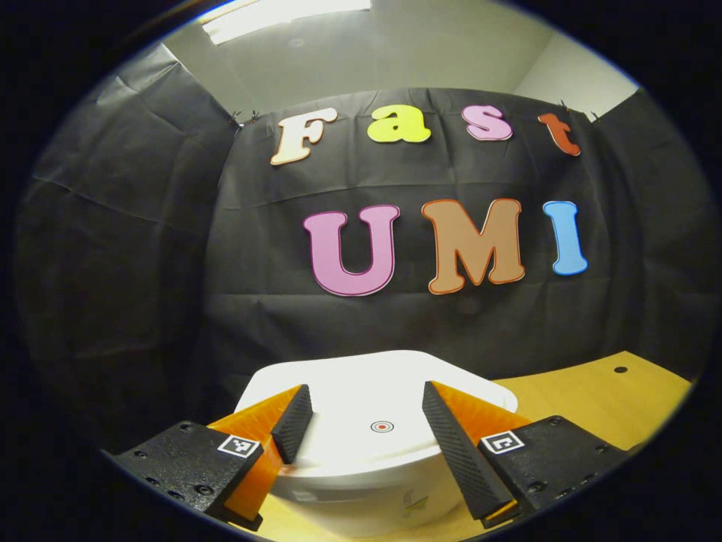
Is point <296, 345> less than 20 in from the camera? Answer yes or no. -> No
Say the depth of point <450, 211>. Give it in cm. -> About 63.9 cm
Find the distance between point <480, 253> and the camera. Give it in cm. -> About 62.4 cm
